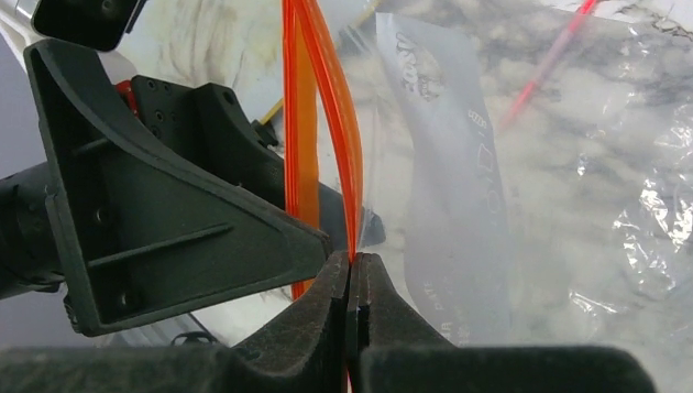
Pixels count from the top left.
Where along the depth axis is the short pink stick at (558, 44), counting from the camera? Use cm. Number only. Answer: 37.7
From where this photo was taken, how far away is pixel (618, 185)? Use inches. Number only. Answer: 12.6
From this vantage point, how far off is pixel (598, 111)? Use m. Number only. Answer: 0.343
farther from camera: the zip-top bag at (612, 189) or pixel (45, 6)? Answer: zip-top bag at (612, 189)
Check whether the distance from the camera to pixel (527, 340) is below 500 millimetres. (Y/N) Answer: Y
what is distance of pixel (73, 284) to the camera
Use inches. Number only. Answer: 6.5
